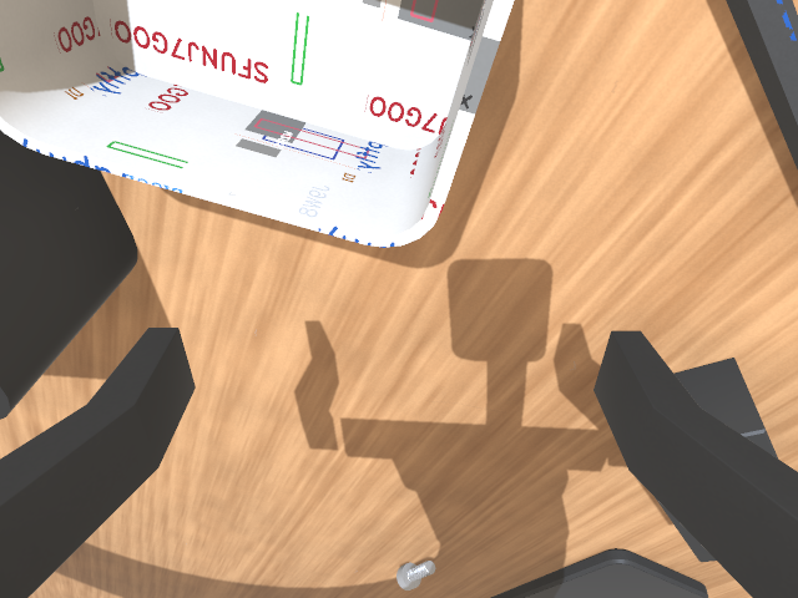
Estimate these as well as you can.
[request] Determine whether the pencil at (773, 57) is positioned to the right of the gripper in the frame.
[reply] yep
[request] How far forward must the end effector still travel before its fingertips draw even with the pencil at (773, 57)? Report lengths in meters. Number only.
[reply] 0.038
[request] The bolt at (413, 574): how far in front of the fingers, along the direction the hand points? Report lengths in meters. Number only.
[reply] 0.092
